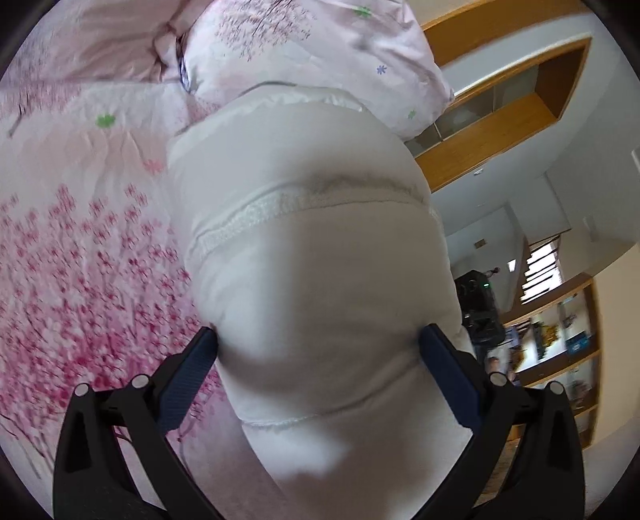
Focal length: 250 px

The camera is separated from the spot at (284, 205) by 105 millimetres.
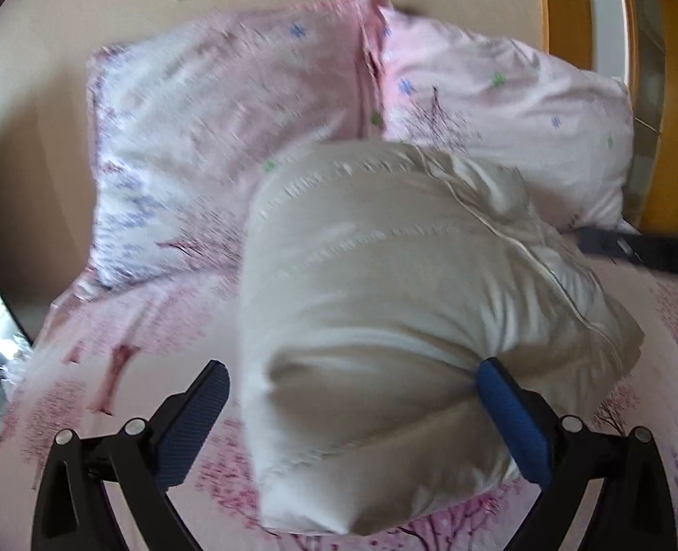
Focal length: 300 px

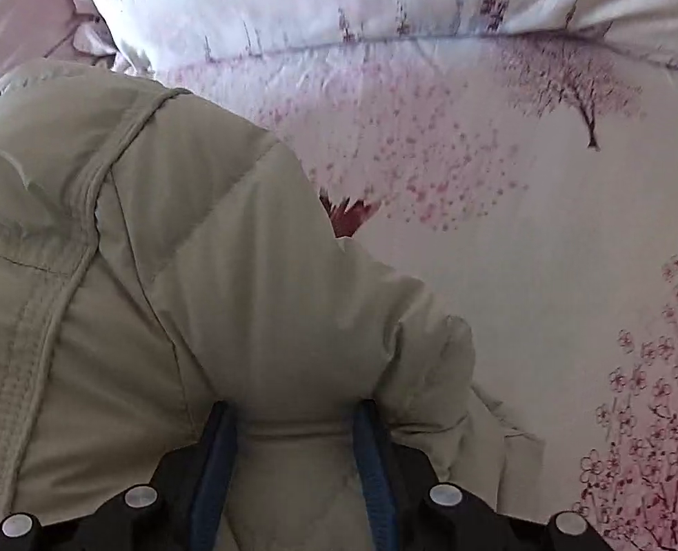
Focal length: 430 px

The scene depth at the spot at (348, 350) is 105 millimetres.
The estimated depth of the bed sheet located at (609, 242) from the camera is 188 millimetres.
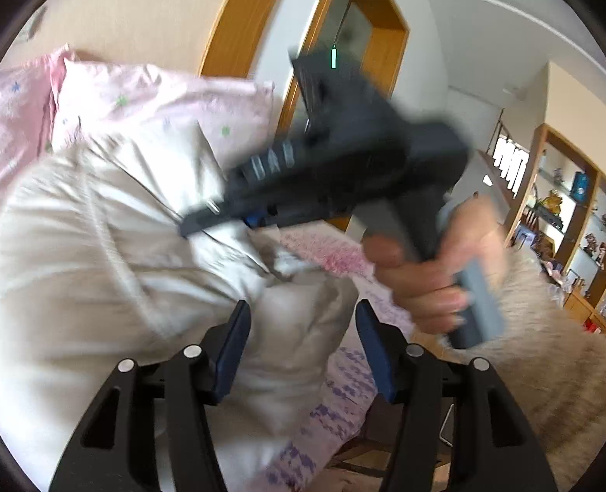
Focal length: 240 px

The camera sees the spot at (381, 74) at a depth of 1424 millimetres.
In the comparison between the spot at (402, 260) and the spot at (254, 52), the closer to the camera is the spot at (402, 260).
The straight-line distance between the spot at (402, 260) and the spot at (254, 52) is 747 millimetres.
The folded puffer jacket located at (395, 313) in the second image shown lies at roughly 111 millimetres from the camera.
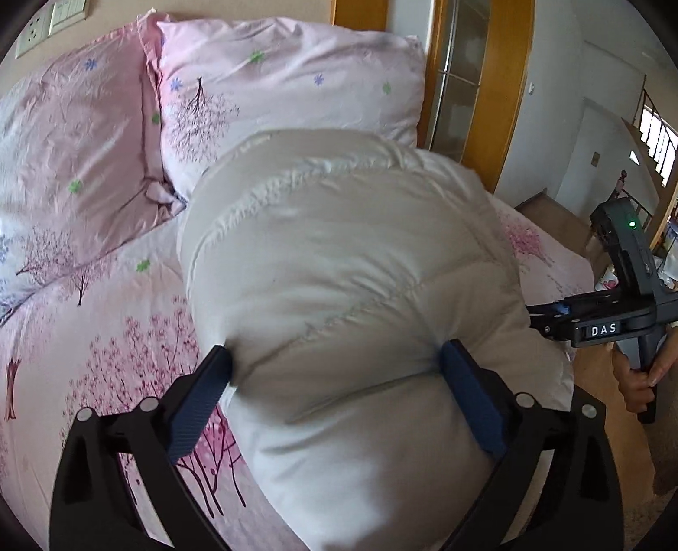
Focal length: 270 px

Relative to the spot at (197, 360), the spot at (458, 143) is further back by 1217 millimetres.
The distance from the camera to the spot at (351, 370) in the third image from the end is 107 millimetres.
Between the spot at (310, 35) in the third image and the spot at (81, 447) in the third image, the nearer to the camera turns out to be the spot at (81, 447) in the third image.
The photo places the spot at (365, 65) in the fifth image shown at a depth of 361 millimetres.
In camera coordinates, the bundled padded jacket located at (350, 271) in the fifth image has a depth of 115 millimetres.
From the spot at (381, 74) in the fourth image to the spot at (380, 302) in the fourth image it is 1821 millimetres.
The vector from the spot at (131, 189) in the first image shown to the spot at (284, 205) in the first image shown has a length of 149 millimetres.
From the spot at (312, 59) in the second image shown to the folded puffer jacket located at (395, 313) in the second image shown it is 368 millimetres.
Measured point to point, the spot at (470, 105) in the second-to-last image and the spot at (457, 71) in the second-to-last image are 775 millimetres apart.
